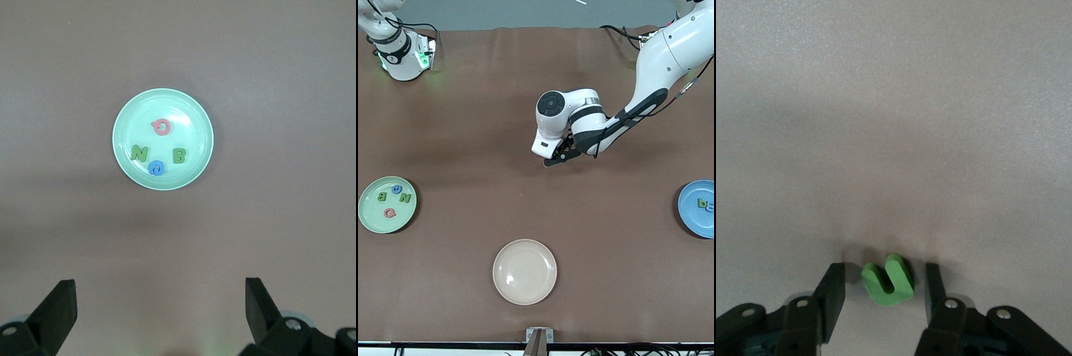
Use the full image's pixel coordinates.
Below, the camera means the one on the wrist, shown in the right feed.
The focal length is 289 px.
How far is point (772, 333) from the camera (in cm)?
10.4
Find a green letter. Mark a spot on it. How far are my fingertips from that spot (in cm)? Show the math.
Where the fingertips would meet: at (882, 289), depth ≈ 16.4 cm
Green letter: at (900, 280), depth ≈ 14.9 cm
Ahead = object depth − fingertip depth = 14.9 − 16.4 = -1.5 cm
Right of the fingertips ≈ 1.0 cm
Down from the fingertips ≈ -1.1 cm
Total distance = √(ahead² + right² + down²) = √((-1.5)² + 1.0² + (-1.1)²) = 2.1 cm
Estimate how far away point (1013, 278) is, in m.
0.151
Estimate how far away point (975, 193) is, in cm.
14.4
